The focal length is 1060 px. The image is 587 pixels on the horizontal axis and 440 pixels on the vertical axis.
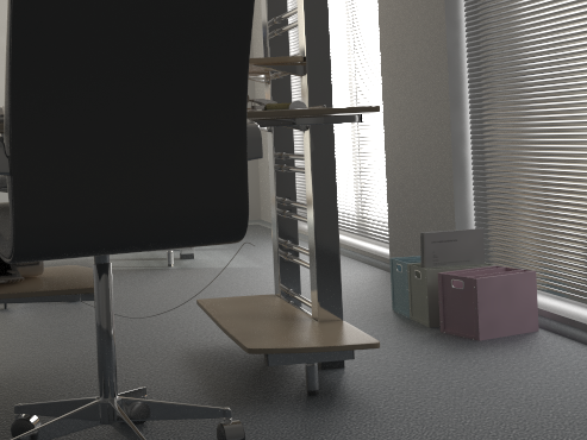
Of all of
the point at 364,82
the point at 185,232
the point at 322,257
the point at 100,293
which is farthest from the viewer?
the point at 364,82

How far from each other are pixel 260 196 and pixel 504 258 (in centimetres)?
388

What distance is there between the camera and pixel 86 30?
1918 millimetres

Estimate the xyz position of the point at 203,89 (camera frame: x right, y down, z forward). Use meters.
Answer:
(-0.18, -0.26, 2.07)

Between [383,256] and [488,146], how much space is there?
4.01 feet

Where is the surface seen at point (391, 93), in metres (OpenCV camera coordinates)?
(0.44, -0.58, 4.86)

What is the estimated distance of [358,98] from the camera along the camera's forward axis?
18.3 ft

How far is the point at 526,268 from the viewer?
3.85 metres

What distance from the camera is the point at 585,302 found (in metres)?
3.48

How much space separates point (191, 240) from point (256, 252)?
12.6ft

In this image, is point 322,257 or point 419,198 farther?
point 419,198

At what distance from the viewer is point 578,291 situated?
352cm

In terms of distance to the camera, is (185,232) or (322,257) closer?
(185,232)

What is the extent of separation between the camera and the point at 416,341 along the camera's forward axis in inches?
134

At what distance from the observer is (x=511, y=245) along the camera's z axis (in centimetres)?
396

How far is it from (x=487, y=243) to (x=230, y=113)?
2.23m

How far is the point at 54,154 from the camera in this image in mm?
1953

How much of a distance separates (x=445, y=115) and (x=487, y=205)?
405mm

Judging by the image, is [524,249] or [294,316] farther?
[524,249]

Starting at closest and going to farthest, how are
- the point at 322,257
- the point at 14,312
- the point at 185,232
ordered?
1. the point at 185,232
2. the point at 322,257
3. the point at 14,312

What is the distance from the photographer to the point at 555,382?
2845mm

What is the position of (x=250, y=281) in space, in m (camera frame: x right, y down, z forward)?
(-0.20, 0.28, 4.84)

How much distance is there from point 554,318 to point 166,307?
4.89 ft
